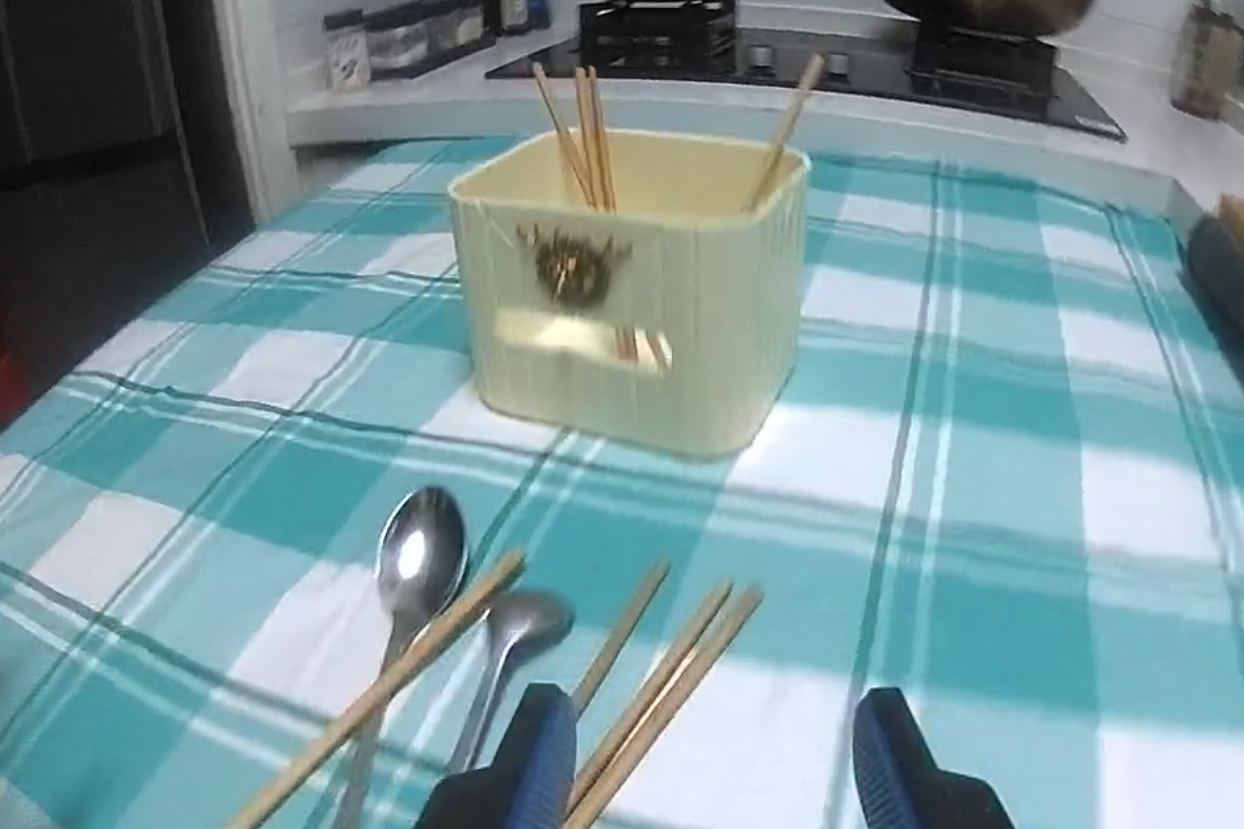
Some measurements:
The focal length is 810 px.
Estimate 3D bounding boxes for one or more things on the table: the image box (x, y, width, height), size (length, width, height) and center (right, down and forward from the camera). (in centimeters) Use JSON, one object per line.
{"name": "metal spoon", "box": [447, 590, 126, 183], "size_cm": [7.5, 2.6, 1.7], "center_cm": [-4.9, 9.3, 28.8]}

